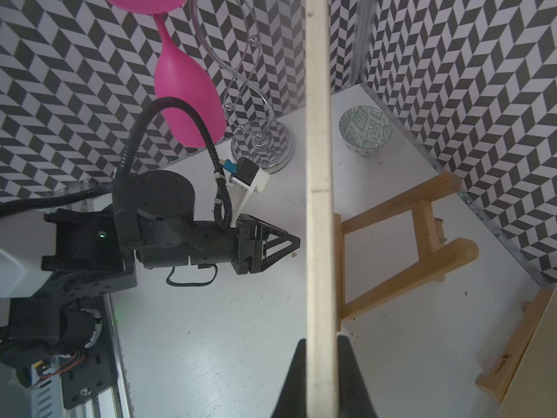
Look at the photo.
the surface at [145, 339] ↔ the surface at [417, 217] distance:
455 millimetres
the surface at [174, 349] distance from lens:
401 millimetres
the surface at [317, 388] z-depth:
57 millimetres
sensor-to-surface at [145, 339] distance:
412 millimetres
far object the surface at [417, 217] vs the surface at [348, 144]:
the surface at [348, 144]
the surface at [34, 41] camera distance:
380 millimetres
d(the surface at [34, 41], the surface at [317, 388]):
546 millimetres
